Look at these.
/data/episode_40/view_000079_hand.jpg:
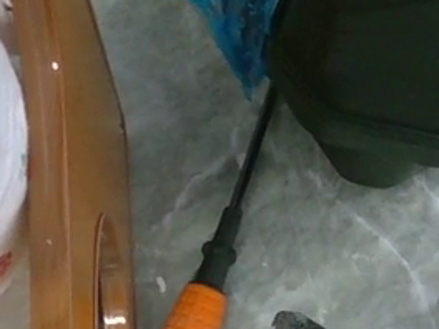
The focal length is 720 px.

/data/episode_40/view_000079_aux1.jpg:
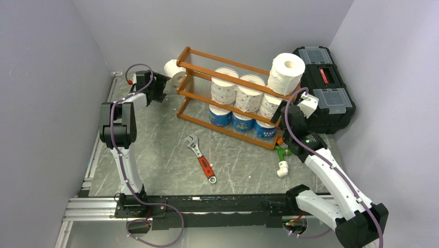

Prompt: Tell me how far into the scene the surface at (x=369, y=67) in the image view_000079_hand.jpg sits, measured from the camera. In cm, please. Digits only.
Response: 23.9

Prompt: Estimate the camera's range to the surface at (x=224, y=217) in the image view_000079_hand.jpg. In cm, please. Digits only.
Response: 35.0

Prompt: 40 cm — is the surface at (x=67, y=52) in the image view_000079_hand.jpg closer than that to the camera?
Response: Yes

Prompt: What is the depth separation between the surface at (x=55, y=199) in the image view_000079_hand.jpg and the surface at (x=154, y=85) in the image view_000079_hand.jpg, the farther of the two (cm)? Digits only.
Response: 20.3

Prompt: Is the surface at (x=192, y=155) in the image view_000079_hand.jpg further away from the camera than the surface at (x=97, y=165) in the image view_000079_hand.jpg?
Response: Yes

